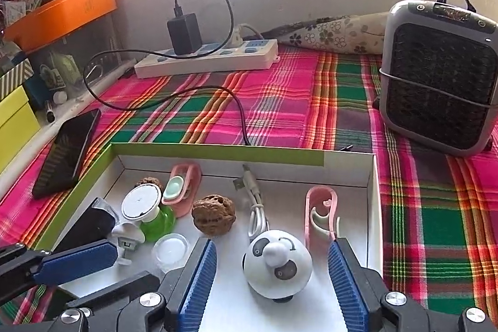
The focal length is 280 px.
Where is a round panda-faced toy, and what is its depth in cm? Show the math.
Location: (278, 264)
Edge pixels: (259, 293), (296, 237)
Size in the image = √((296 - 259)² + (293 - 237)²) = 67 px
True size ≈ 4.0 cm
Distance = focal length · true size / size in the image = 280 · 4.0 / 67 = 16.7 cm
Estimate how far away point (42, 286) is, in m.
0.172
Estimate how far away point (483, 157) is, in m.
0.223
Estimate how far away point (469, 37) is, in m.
0.154
